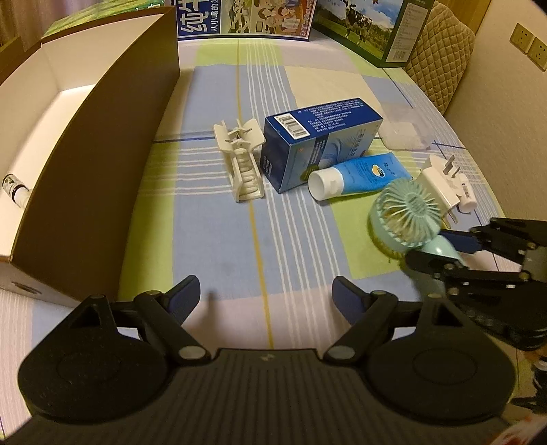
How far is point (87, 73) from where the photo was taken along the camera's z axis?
27.7 cm

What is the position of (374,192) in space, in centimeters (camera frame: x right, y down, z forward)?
(11.5, -2.6, 25.9)

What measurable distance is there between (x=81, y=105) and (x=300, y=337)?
220mm

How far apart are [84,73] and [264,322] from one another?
1.417ft

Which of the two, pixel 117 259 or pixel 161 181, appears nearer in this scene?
pixel 117 259

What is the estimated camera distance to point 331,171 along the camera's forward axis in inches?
9.08

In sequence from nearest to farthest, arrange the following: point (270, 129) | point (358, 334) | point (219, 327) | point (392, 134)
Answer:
point (358, 334), point (219, 327), point (270, 129), point (392, 134)

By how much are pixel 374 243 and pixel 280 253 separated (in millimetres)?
93

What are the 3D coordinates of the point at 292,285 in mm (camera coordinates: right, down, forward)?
(19, 55, 200)

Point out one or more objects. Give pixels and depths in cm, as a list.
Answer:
- open brown cardboard box [92,171]: 13.3 cm
- white plastic clip [241,159]: 22.0 cm
- checked tabletop [219,240]: 21.2 cm

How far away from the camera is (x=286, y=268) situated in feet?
0.68

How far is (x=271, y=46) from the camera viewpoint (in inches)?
16.13

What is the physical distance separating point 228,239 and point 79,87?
14.74 inches

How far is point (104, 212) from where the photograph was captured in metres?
0.15

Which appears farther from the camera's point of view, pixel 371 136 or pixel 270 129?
pixel 371 136

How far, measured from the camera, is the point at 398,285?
208 millimetres

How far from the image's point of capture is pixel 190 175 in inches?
9.48

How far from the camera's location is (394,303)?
8.5 centimetres
